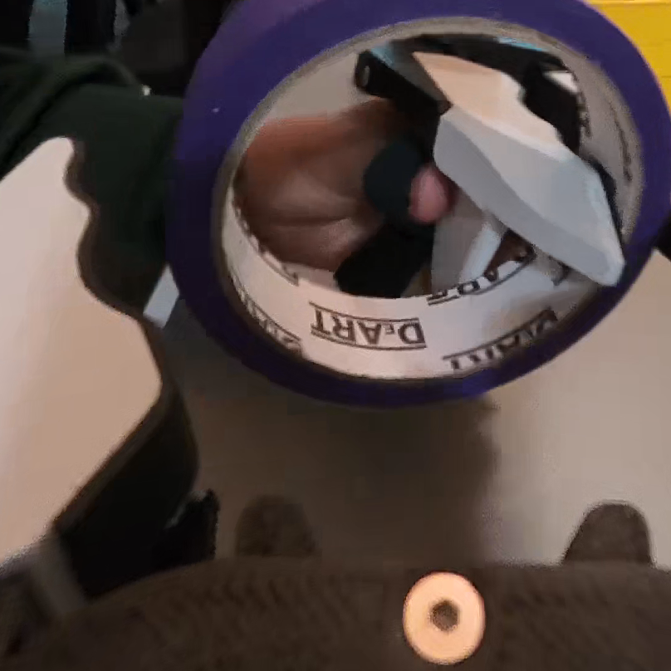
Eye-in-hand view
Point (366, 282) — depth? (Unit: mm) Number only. 200
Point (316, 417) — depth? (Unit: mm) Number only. 269
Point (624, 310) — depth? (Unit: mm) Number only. 294
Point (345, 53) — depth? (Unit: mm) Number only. 96
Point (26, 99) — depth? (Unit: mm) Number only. 293
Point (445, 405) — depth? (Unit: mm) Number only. 266
